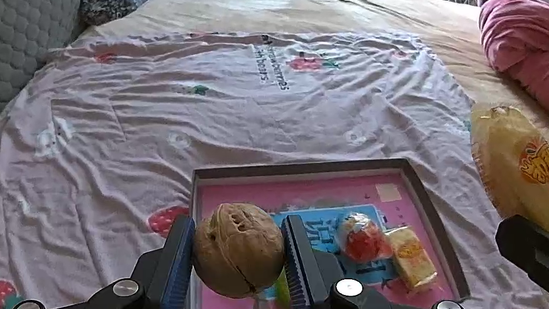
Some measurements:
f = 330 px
**What gripper opening do I need for the brown walnut in cm? No need to be exact. Spell it out.**
Three centimetres.

**What's the range from the camera to the pink tray in cm? No need to be exact. Spell it out.**
Thirty-nine centimetres.

**Kindly provide the distance between the red candy seen at x=363, y=239 and the brown walnut seen at x=238, y=250. [cm] No need to be exact. Spell it out.**
Twenty-seven centimetres.

**Which sits in front relative to the camera, the brown walnut or the small yellow packet?**
The brown walnut.

**Between the lilac strawberry-print sheet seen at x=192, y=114 and the red candy, which is nearer the lens?**
The red candy.

